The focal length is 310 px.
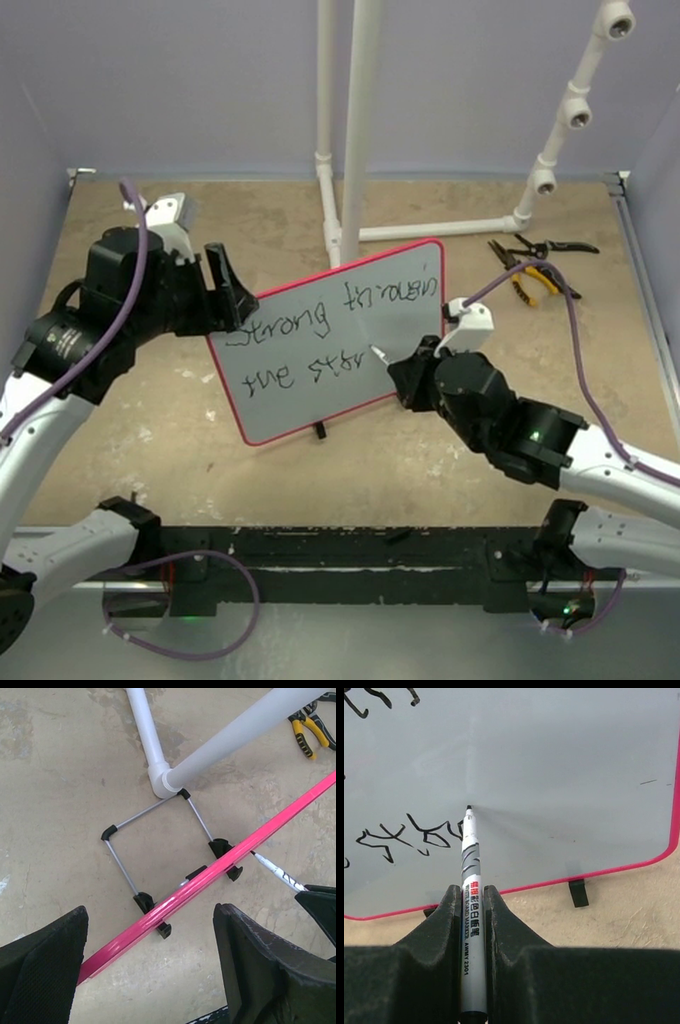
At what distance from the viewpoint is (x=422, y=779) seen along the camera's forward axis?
0.579 feet

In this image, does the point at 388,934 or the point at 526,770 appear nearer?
the point at 526,770

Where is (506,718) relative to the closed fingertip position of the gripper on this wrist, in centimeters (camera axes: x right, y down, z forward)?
(1.6, -9.5, 0.1)

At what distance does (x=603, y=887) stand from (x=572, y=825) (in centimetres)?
10.2

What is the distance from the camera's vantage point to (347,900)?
11.98 inches

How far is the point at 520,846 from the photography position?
9.26 inches

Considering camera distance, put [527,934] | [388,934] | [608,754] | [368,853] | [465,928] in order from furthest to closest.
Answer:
[388,934]
[368,853]
[608,754]
[465,928]
[527,934]

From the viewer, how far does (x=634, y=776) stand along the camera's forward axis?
7.23 inches

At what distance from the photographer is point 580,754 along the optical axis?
0.168 meters

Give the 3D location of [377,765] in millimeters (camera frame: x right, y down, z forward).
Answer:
(-77, -52, 166)

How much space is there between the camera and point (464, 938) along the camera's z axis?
106mm

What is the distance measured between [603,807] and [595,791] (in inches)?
0.65

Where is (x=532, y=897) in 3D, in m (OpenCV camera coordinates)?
(0.020, 0.042, 0.313)

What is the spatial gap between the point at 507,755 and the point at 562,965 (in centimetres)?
14.7

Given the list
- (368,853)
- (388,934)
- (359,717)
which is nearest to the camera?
(359,717)

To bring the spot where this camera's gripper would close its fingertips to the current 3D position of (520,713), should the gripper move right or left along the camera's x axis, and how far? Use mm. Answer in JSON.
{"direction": "right", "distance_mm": 23}

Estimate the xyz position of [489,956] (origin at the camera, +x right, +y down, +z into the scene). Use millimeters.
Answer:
(-8, 35, 104)

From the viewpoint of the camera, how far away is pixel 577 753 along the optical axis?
0.549 feet

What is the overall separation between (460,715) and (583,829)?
4.59 inches

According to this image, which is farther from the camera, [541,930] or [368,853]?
[541,930]

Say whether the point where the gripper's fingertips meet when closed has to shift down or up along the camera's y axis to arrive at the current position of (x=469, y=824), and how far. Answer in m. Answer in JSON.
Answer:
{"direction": "up", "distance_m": 0.047}

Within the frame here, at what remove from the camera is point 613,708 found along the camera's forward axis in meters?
0.148

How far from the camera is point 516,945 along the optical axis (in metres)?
0.079

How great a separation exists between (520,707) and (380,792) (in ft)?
0.326

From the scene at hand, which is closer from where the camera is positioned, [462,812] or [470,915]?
[470,915]

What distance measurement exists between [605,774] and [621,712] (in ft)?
0.122

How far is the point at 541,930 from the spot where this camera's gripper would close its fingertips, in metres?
0.171
